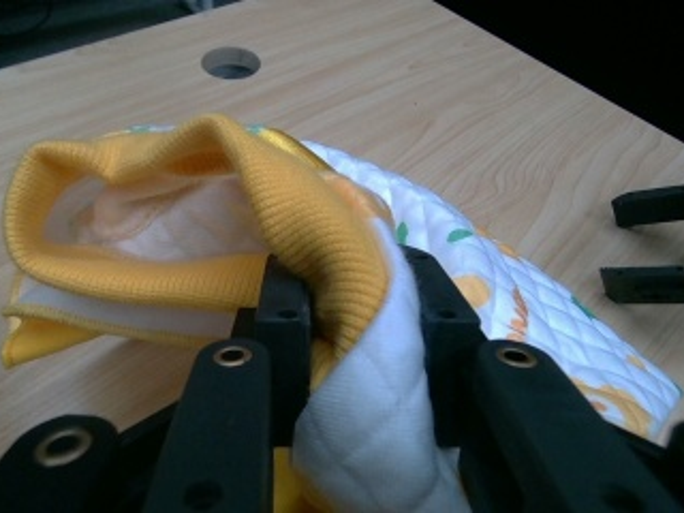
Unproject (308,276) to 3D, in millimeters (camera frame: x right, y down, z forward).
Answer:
(-7, 4, 92)

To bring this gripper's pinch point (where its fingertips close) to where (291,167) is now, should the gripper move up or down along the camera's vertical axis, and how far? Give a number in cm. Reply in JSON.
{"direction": "up", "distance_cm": 2.5}

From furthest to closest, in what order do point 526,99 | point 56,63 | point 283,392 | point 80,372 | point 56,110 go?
point 526,99 > point 56,63 > point 56,110 > point 80,372 > point 283,392

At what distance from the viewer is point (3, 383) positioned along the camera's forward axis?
201 mm

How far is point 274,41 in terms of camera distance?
40.6 cm

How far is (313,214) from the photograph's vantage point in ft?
0.301

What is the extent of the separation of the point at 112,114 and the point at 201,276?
0.868ft

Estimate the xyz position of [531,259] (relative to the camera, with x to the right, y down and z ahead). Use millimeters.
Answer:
(117, 2, 300)

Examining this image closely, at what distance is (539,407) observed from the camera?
2.47 inches

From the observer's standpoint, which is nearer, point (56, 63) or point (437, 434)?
point (437, 434)

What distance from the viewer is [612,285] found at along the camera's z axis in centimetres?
28.0

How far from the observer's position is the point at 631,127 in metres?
0.410

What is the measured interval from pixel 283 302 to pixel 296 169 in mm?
31

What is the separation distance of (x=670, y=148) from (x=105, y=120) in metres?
0.442

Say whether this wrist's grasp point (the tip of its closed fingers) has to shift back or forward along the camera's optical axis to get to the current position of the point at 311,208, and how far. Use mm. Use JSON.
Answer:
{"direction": "back", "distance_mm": 21}

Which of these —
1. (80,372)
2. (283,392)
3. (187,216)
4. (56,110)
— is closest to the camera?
(283,392)

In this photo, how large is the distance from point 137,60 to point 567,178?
346 millimetres

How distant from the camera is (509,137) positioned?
374mm

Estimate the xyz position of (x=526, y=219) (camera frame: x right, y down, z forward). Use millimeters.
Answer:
(123, -25, 322)

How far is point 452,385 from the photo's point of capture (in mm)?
82

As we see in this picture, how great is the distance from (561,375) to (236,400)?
0.154 feet

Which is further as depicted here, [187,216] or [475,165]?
[475,165]

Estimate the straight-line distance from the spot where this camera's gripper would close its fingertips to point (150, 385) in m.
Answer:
0.147

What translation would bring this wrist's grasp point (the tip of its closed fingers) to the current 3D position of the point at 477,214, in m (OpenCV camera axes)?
(0.089, -0.034, 0.204)

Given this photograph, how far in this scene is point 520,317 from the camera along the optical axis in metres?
0.130

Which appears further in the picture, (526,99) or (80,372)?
(526,99)

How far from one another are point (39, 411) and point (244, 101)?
25.2 centimetres
